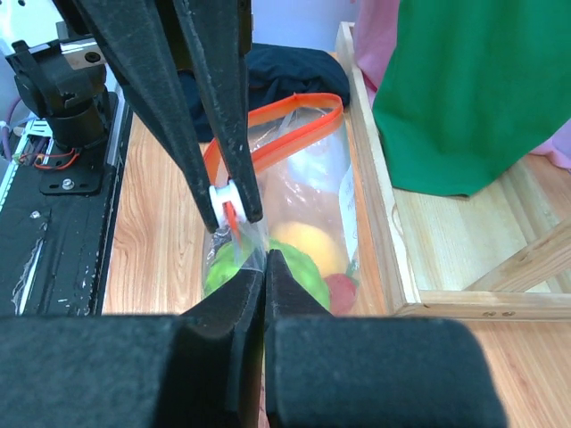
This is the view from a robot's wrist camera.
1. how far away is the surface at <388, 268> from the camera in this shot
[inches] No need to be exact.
16 in
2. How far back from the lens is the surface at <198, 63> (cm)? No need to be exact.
10 cm
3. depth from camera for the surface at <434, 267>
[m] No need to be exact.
0.44 m
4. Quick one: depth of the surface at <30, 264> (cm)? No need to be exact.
38 cm
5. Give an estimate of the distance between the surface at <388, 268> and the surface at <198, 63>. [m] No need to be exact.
0.35 m
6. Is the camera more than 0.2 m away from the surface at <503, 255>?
yes
